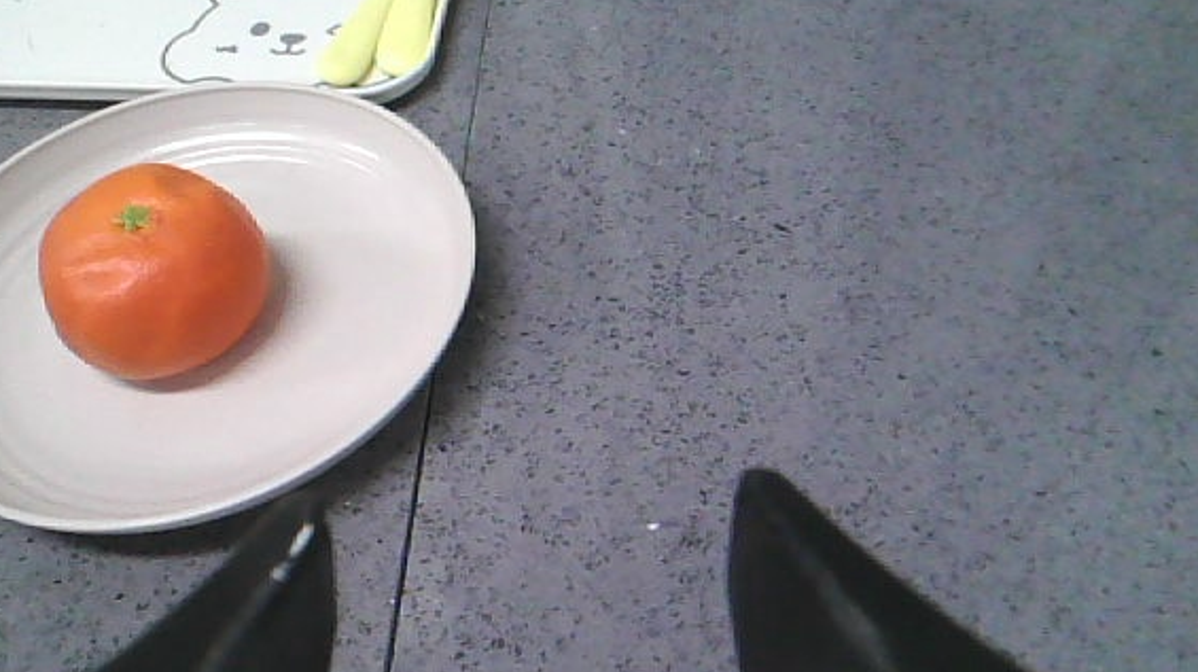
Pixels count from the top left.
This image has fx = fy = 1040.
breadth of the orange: 7.0 centimetres
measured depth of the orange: 32.8 centimetres
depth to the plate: 37.4 centimetres
